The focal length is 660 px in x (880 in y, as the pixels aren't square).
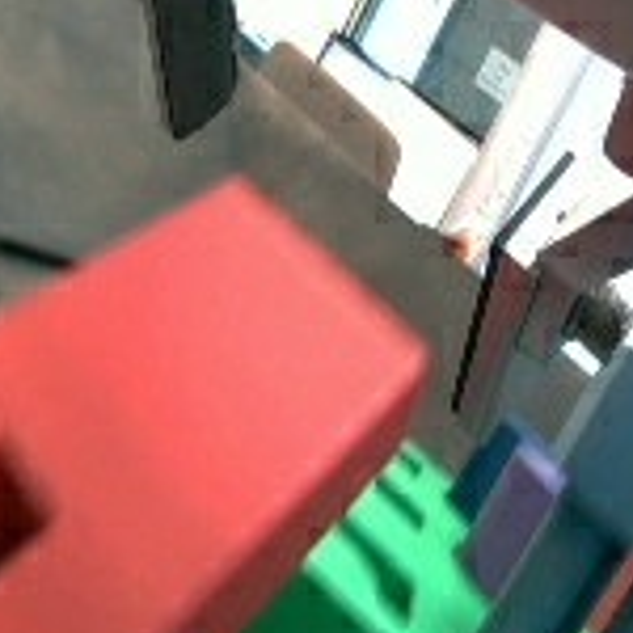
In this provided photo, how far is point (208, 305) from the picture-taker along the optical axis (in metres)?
0.139

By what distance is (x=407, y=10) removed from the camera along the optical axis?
12.148 feet

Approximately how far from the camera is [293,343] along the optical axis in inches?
5.39

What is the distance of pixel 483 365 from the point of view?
120 mm

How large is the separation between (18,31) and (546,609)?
381 mm

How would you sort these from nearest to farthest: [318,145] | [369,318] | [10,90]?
[369,318] < [10,90] < [318,145]

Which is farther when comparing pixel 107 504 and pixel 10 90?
pixel 10 90

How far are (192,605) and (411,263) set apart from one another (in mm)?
490

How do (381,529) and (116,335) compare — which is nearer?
(116,335)

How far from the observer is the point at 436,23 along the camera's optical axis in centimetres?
367.4

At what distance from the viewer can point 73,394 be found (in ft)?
0.389

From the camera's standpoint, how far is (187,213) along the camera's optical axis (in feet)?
0.513

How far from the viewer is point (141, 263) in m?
0.143

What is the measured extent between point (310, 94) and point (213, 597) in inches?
63.90

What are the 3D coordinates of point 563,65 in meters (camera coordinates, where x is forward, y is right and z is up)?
(2.277, 0.834, 0.636)

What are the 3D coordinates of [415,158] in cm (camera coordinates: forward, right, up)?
(261.4, 38.6, 46.2)

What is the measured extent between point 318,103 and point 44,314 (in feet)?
5.207

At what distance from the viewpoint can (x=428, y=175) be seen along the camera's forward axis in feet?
8.547

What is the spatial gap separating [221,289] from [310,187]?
1.596 ft

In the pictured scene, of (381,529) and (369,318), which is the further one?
(381,529)

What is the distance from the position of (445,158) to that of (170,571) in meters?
2.591

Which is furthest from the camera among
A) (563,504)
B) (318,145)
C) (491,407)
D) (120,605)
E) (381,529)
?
(318,145)

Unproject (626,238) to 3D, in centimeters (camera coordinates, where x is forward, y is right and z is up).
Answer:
(9.4, 4.4, 0.8)
